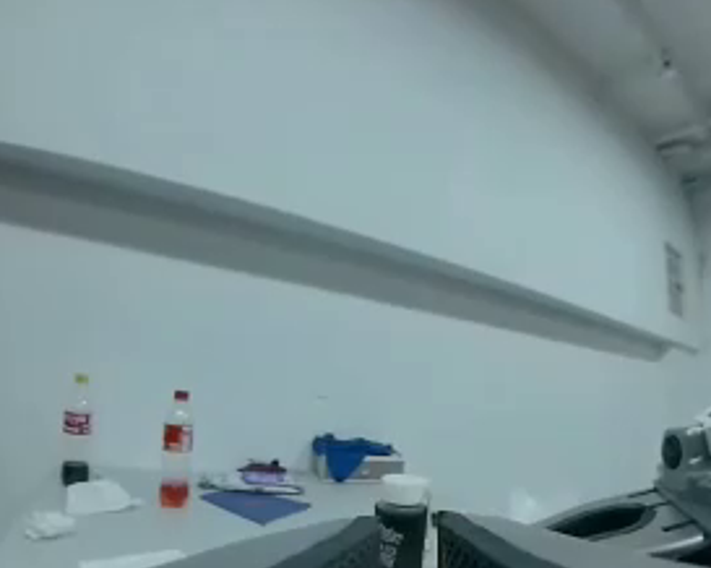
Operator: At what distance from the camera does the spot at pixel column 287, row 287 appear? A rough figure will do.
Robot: Estimated at 48in.
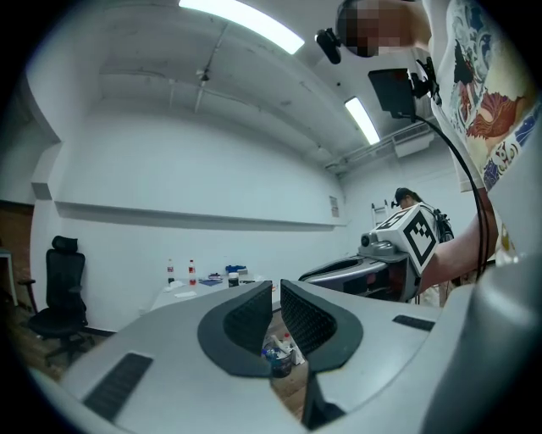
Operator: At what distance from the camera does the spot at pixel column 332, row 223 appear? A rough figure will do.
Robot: Estimated at 115in.
